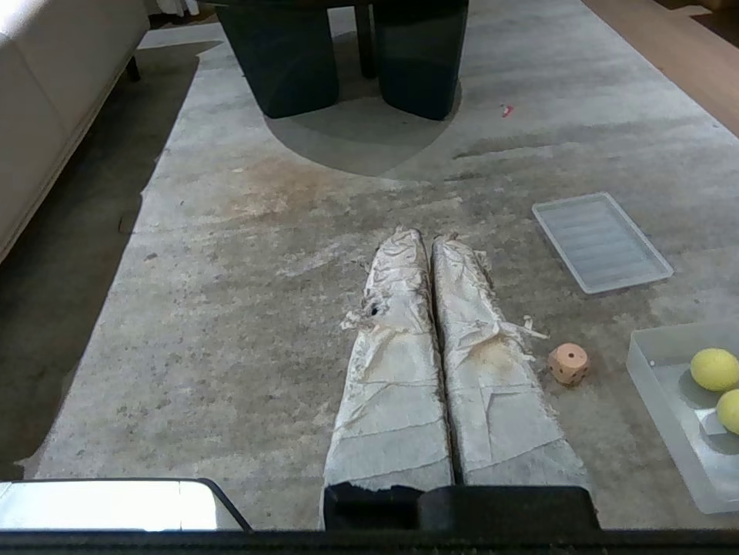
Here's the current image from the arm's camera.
<question>Suppose the pinkish-beige die at (569, 364) and a cup placed at the exact middle of the image trade positions. Which way does the cup travel, right or left?</question>
<answer>right</answer>
<question>If the goal is to get the pinkish-beige die at (569, 364) nearer the photo's vertical midline, should I tap its left or right side?</question>
<answer>right</answer>
